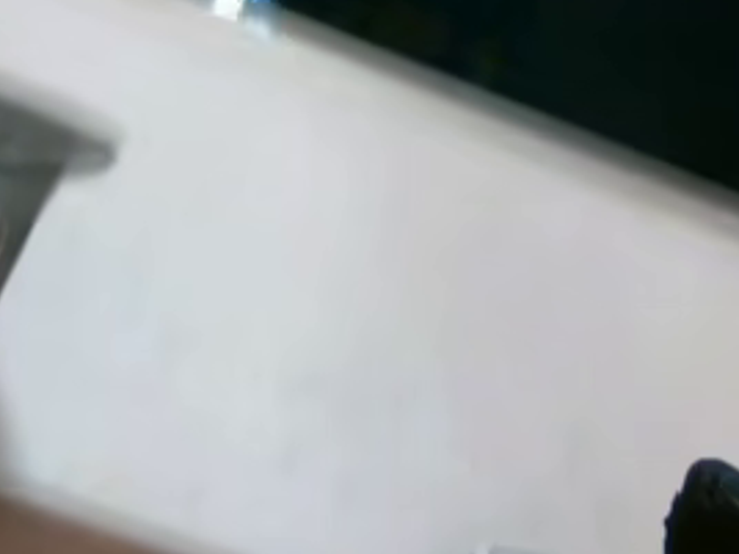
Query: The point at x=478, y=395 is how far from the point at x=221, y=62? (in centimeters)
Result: The real-world distance between the point at x=221, y=62 and the point at x=478, y=395 is approximately 30.4 cm.
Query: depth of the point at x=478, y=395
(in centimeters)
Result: Looking through the camera, the point at x=478, y=395 is about 67.6 cm away.
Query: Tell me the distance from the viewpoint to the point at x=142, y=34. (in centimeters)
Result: The depth of the point at x=142, y=34 is 59.1 cm.
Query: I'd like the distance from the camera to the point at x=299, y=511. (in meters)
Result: Relative to the camera, the point at x=299, y=511 sits at a depth of 0.677 m.
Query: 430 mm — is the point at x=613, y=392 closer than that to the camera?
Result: No.
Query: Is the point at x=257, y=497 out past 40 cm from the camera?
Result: Yes.
